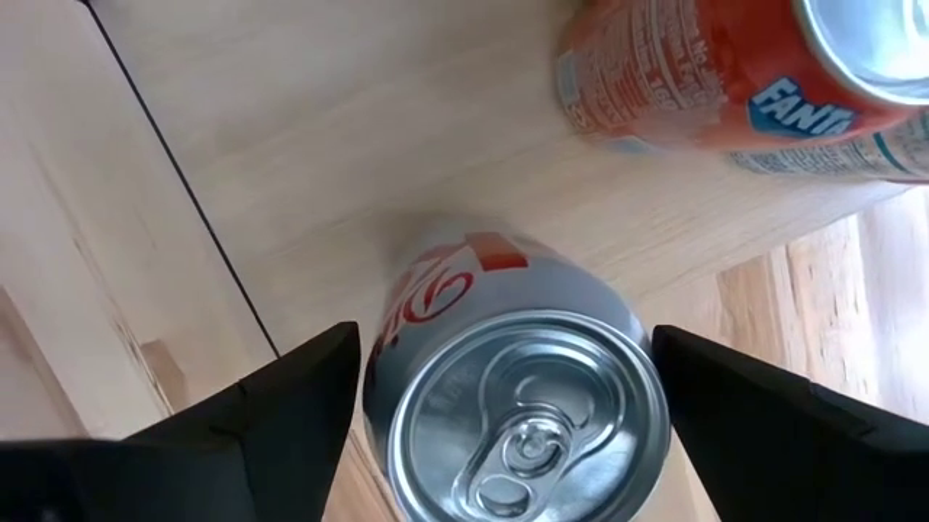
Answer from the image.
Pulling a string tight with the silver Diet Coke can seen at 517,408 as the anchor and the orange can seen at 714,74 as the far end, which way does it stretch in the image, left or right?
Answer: right
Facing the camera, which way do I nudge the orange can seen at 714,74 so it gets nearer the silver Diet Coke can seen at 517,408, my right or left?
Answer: right
